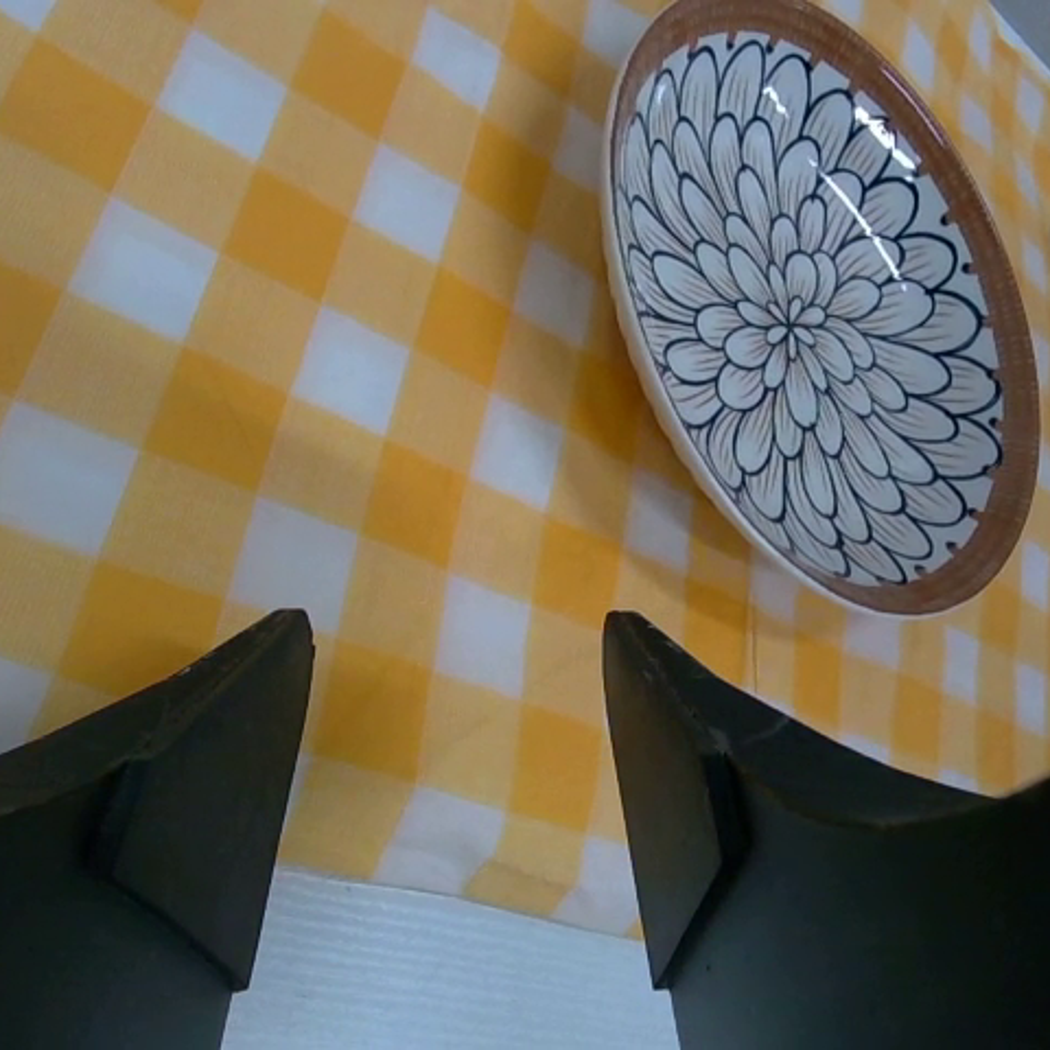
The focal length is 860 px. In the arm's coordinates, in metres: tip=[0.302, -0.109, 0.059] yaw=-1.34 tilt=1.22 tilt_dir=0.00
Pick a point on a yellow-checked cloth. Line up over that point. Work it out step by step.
Yellow-checked cloth: pixel (206, 322)
Going straight down, the gripper lands at: (360, 660)
Gap right in the picture ≈ -0.040 m
Gap up in the picture ≈ 0.072 m
Picture right, in the arm's axes = (cos(yaw), sin(yaw)) = (cos(-1.34), sin(-1.34)) = (0.229, -0.973)
Picture up, in the arm's axes = (-sin(yaw), cos(yaw)) = (0.973, 0.229)
Move = gap right * picture right + gap up * picture up = -0.040 * (0.229, -0.973) + 0.072 * (0.973, 0.229) = (0.061, 0.055) m
New position = tip + move = (0.302, -0.109) + (0.061, 0.055) = (0.363, -0.054) m
Length of the move = sqrt(0.061^2 + 0.055^2) = 0.082 m
Lined up before the move (within 0.02 m)? 0.082 >= 0.02, so no
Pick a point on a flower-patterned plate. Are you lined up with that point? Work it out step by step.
Flower-patterned plate: pixel (825, 322)
Going straight down, the gripper lands at: (360, 660)
Gap right in the picture ≈ 0.168 m
Gap up in the picture ≈ 0.128 m
Picture right, in the arm's axes = (cos(yaw), sin(yaw)) = (cos(-1.34), sin(-1.34)) = (0.229, -0.973)
Picture up, in the arm's axes = (-sin(yaw), cos(yaw)) = (0.973, 0.229)
Move = gap right * picture right + gap up * picture up = 0.168 * (0.229, -0.973) + 0.128 * (0.973, 0.229) = (0.163, -0.134) m
New position = tip + move = (0.302, -0.109) + (0.163, -0.134) = (0.465, -0.243) m
Length of the move = sqrt(0.163^2 + (-0.134)^2) = 0.211 m
Lined up (within 0.02 m)? 0.211 >= 0.02, so no
